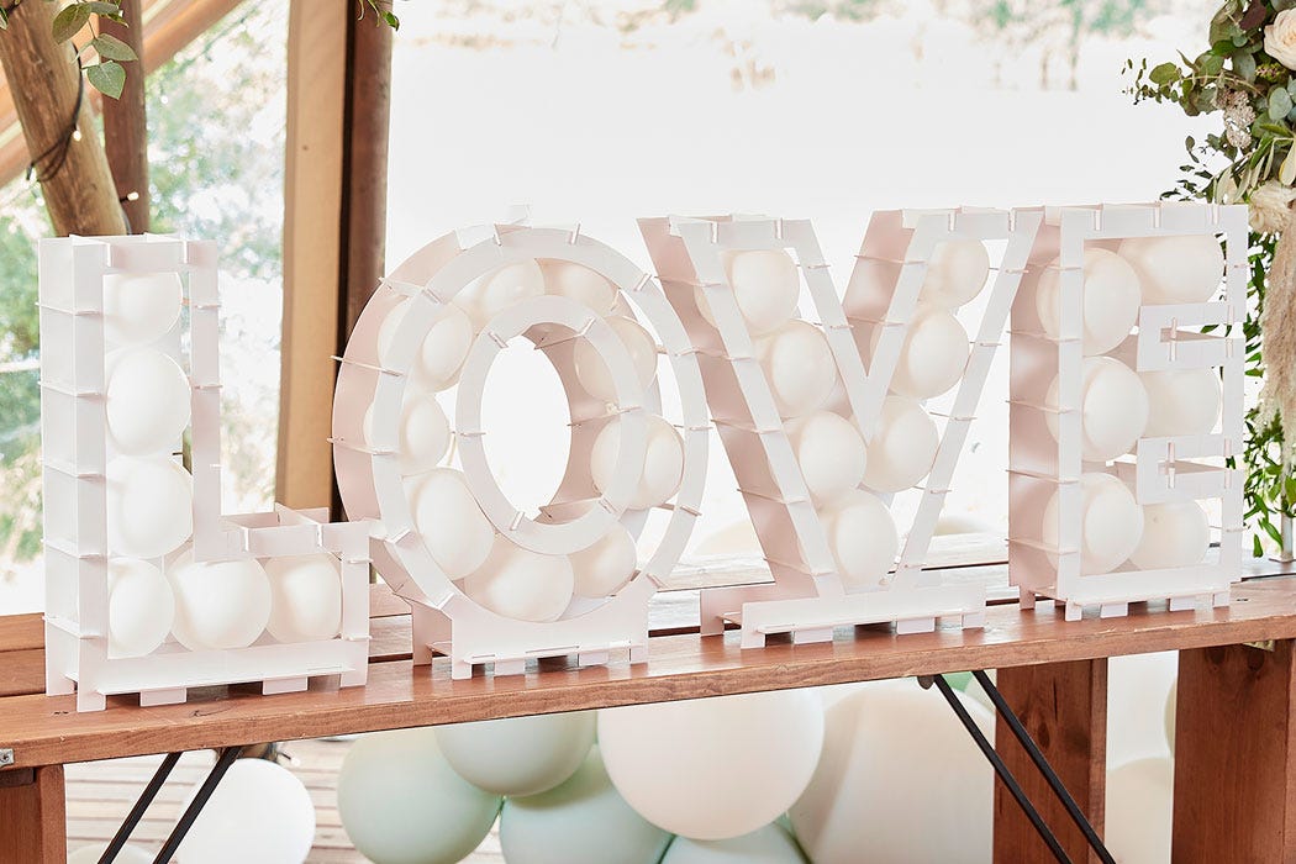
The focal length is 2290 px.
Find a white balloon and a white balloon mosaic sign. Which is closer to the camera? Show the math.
White balloon: pixel (714, 758), depth: about 303.3 cm
White balloon mosaic sign: pixel (649, 430), depth: about 240.3 cm
Depths: 240.3 < 303.3
Closer: white balloon mosaic sign
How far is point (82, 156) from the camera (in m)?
4.008
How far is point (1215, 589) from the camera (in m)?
2.613
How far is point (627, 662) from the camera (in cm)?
240.1
